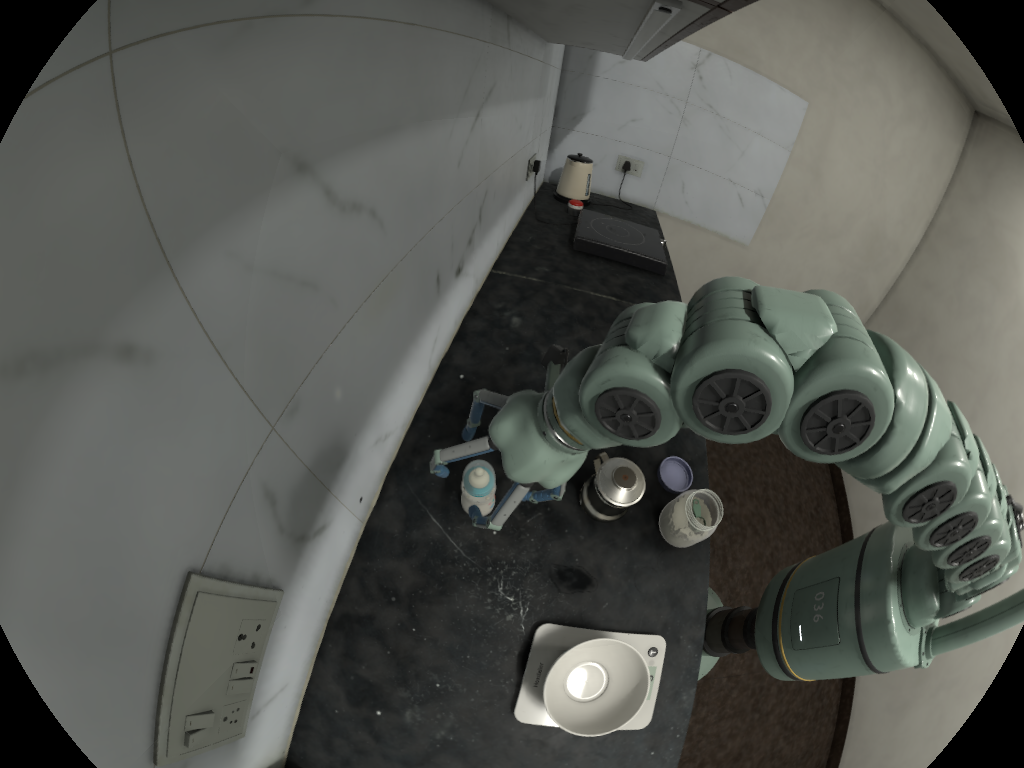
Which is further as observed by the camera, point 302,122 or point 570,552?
point 570,552

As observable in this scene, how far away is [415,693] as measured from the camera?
0.339 meters

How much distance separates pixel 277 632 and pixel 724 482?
6.346 feet

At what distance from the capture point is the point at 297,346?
26.6 cm

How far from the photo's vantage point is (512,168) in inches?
34.18

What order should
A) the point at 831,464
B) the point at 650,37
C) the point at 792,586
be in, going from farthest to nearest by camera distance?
the point at 831,464
the point at 792,586
the point at 650,37

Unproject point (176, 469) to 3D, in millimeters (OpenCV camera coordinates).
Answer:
(-227, 58, 145)

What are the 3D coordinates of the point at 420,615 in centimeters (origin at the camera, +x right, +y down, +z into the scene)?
(-13.8, 35.0, 42.1)

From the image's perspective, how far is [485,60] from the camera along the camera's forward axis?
410 mm

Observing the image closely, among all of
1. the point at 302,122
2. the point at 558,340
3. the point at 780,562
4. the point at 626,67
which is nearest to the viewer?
the point at 302,122

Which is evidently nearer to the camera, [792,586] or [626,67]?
[792,586]

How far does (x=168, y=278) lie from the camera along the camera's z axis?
0.388 feet

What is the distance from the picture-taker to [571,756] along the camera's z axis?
28.4 cm

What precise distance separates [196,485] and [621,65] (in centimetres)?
188.2

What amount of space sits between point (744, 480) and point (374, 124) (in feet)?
6.907

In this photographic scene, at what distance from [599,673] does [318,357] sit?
1.832 feet

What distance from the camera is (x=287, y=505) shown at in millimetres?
287

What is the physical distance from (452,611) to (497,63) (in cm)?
97.9

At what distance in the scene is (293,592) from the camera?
30.0 centimetres

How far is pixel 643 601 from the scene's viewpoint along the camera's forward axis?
1.502ft

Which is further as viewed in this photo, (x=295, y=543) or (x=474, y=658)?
(x=474, y=658)

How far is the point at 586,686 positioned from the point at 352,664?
13.73 inches

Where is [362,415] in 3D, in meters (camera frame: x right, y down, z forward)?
(-0.203, 0.043, 0.431)
